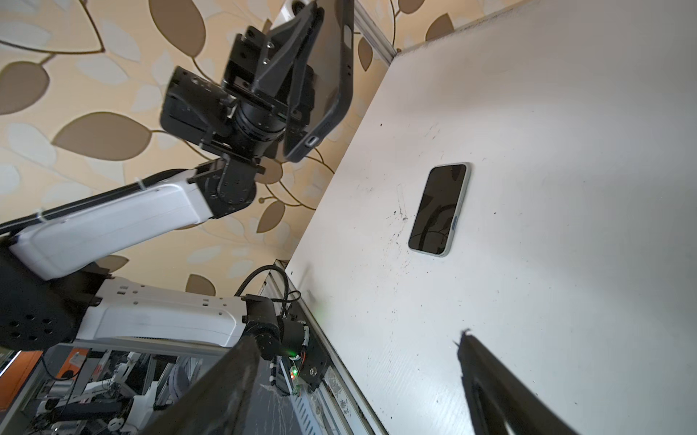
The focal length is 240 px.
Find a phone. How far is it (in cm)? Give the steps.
Location: (448, 177)
Endpoints: (426, 253), (452, 164)
Size in pixels = √((452 - 426)² + (253 - 164)²) = 93 px
True size ≈ 14.9 cm
Distance from the camera = focal length × true size / size in pixels = 240 × 14.9 / 93 = 38.5 cm
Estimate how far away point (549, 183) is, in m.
0.306
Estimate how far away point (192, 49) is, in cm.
56.3
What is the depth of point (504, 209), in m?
0.332
